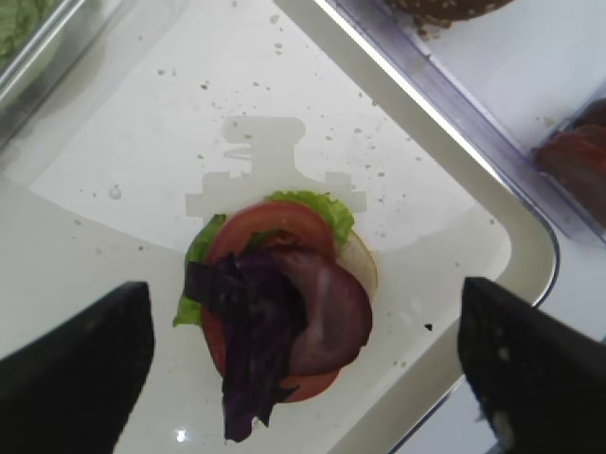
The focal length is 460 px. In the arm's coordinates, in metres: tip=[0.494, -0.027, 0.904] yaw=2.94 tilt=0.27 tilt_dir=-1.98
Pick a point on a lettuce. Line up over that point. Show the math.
Lettuce: at (333, 212)
Where the gripper would land: (295, 250)
Offset right in the image ≈ 0.019 m
Offset up in the image ≈ 0.014 m
Image right, in the arm's axes = (cos(yaw), sin(yaw)) = (cos(2.94), sin(2.94)) = (-0.980, 0.200)
Image up, in the arm's axes = (-sin(yaw), cos(yaw)) = (-0.200, -0.980)
Move = offset right · image right + offset up · image up = 0.019 · (-0.980, 0.200) + 0.014 · (-0.200, -0.980) = (-0.021, -0.010) m
Goal = tip + move = (0.494, -0.027) + (-0.021, -0.010) = (0.473, -0.037) m
Distance to move = √((-0.021)² + (-0.010)²) = 0.023 m
Lined up before the move (within 0.02 m)? 0.023 ≥ 0.02, so no
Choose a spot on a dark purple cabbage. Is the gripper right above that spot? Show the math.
Dark purple cabbage: at (244, 290)
Where the gripper would land: (295, 250)
Offset right in the image ≈ -0.020 m
Offset up in the image ≈ -0.012 m
Image right, in the arm's axes = (cos(yaw), sin(yaw)) = (cos(2.94), sin(2.94)) = (-0.980, 0.200)
Image up, in the arm's axes = (-sin(yaw), cos(yaw)) = (-0.200, -0.980)
Move = offset right · image right + offset up · image up = -0.020 · (-0.980, 0.200) + (-0.012) · (-0.200, -0.980) = (0.022, 0.008) m
Goal = tip + move = (0.494, -0.027) + (0.022, 0.008) = (0.516, -0.019) m
Distance to move = √(0.022² + 0.008²) = 0.023 m
Lined up (within 0.02 m)? 0.023 ≥ 0.02, so no
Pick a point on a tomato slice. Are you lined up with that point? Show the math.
Tomato slice: at (294, 218)
Where the gripper would land: (295, 250)
Offset right in the image ≈ 0.001 m
Offset up in the image ≈ 0.012 m
Image right, in the arm's axes = (cos(yaw), sin(yaw)) = (cos(2.94), sin(2.94)) = (-0.980, 0.200)
Image up, in the arm's axes = (-sin(yaw), cos(yaw)) = (-0.200, -0.980)
Move = offset right · image right + offset up · image up = 0.001 · (-0.980, 0.200) + 0.012 · (-0.200, -0.980) = (-0.003, -0.012) m
Goal = tip + move = (0.494, -0.027) + (-0.003, -0.012) = (0.491, -0.039) m
Distance to move = √((-0.003)² + (-0.012)²) = 0.012 m
Lined up (within 0.02 m)? 0.012 < 0.02, so yes
